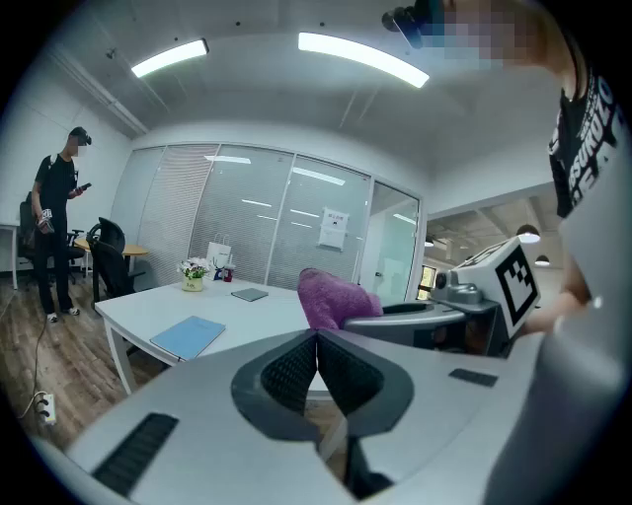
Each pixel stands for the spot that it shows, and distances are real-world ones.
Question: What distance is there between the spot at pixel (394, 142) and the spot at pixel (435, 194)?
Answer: Around 3.9 feet

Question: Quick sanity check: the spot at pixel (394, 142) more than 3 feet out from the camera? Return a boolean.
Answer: True

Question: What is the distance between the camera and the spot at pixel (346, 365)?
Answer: Around 0.2 feet

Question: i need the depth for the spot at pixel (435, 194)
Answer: Around 6.8 feet

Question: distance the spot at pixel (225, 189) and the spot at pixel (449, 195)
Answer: Around 11.0 feet

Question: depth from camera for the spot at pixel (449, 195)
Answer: Around 5.9 feet

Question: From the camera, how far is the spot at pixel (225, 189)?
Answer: Around 5.7 feet

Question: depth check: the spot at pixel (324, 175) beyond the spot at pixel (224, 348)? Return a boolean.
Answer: True

